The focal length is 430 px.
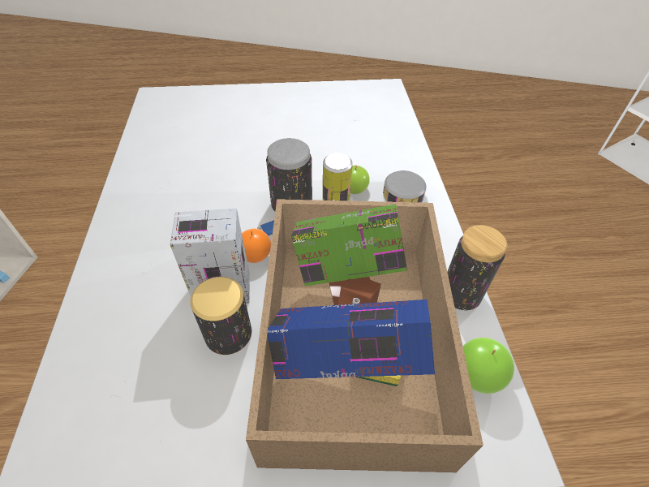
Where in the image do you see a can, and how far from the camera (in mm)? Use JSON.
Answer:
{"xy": [337, 177], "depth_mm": 759}

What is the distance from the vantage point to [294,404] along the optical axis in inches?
24.18

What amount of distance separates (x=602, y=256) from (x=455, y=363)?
153.1 cm

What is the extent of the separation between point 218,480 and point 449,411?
1.021ft

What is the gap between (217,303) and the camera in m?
0.597

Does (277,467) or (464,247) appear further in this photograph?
(464,247)

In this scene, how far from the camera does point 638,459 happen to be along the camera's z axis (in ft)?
4.086

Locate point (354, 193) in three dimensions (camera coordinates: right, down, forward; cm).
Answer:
(6.3, -10.3, 88.7)

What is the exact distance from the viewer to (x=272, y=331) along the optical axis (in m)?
0.556

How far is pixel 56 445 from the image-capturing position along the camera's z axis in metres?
0.578

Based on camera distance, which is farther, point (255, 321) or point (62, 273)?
point (62, 273)

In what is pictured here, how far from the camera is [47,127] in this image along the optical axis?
2262 mm

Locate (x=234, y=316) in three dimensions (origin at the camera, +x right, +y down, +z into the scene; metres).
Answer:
(-0.125, 0.100, 0.596)

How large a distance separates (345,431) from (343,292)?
191 mm

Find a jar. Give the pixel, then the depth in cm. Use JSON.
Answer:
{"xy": [289, 170], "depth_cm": 76.7}

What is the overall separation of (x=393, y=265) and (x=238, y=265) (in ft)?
0.762

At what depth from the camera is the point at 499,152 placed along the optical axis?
217.1 centimetres

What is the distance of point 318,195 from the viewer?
0.902 metres

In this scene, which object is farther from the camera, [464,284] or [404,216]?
[404,216]
